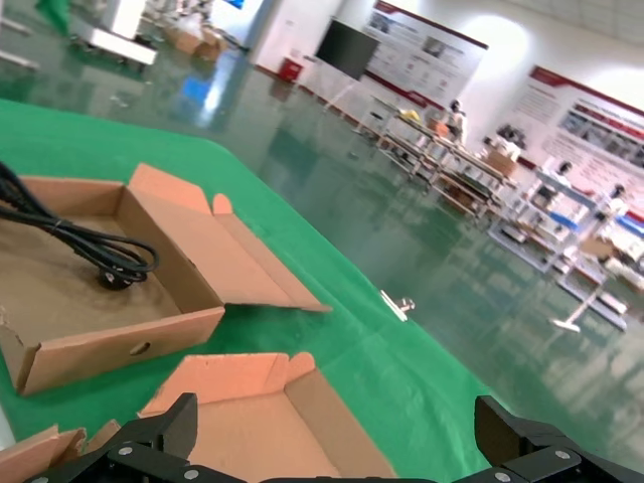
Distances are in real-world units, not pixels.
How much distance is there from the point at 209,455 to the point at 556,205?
4.629m

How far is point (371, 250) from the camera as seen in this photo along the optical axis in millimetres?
2837

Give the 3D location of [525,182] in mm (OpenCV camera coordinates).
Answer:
(2342, -707, 4551)

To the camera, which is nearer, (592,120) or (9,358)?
(9,358)

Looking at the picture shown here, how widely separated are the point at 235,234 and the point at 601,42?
17.647 ft

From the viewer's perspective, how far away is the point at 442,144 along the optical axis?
4.535m

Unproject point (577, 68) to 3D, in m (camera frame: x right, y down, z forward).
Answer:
(2.880, -1.987, 4.435)

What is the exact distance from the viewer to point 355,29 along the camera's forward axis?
589.5 cm

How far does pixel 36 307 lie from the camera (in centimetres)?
36.6

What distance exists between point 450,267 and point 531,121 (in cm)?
265.5

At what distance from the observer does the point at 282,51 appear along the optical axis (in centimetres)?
624.1

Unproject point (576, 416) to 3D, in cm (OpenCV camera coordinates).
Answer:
(136.8, 93.8, 211.5)

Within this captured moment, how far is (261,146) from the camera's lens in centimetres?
372.6

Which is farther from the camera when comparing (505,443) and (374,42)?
(374,42)

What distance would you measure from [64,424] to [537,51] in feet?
18.647

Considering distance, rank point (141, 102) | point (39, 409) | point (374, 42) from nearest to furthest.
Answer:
1. point (39, 409)
2. point (141, 102)
3. point (374, 42)

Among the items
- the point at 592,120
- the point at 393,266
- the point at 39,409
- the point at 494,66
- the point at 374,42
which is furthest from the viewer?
the point at 374,42

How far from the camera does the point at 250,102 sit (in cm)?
490.9

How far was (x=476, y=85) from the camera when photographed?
498.3 cm

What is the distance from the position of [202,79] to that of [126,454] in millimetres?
5402

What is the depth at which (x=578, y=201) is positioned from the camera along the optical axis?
3809 mm

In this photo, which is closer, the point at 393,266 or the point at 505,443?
the point at 505,443

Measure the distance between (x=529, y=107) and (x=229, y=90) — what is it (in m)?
3.676
